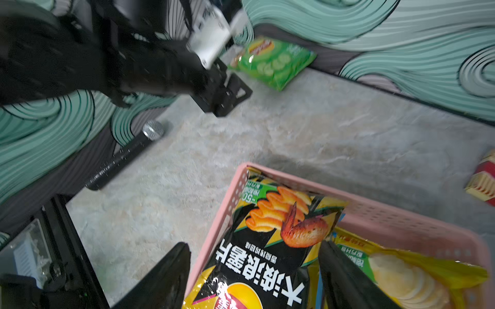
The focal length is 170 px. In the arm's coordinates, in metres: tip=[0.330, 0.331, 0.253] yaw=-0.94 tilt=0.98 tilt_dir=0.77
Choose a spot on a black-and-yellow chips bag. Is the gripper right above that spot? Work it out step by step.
Black-and-yellow chips bag: at (267, 257)
Going straight down, the gripper lands at: (274, 253)
Offset right in the image ~ -0.009 m
Offset up in the image ~ -0.004 m
Image right, in the arm's axes = (cos(yaw), sin(yaw)) = (cos(-0.94), sin(-0.94)) = (0.590, -0.808)
Image up, in the arm's axes = (-sin(yaw), cos(yaw)) = (0.808, 0.590)
Move = offset right * image right + offset up * image up = -0.009 * (0.590, -0.808) + (-0.004) * (0.808, 0.590) = (-0.009, 0.005) m
New position = tip + move = (0.330, 0.331) + (-0.009, 0.005) = (0.321, 0.336) m
Length of the move = sqrt((-0.009)**2 + 0.005**2) = 0.010 m
Lined up (within 0.02 m)? 0.010 < 0.02, so yes
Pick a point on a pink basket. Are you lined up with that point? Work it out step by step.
Pink basket: at (401, 216)
Going straight down, the gripper lands at: (274, 253)
Offset right in the image ~ 0.178 m
Offset up in the image ~ 0.045 m
Image right, in the arm's axes = (cos(yaw), sin(yaw)) = (cos(-0.94), sin(-0.94)) = (0.590, -0.808)
Image up, in the arm's axes = (-sin(yaw), cos(yaw)) = (0.808, 0.590)
Move = offset right * image right + offset up * image up = 0.178 * (0.590, -0.808) + 0.045 * (0.808, 0.590) = (0.141, -0.117) m
New position = tip + move = (0.330, 0.331) + (0.141, -0.117) = (0.471, 0.214) m
Length of the move = sqrt(0.141**2 + (-0.117)**2) = 0.183 m
Lined up (within 0.02 m)? 0.183 >= 0.02, so no
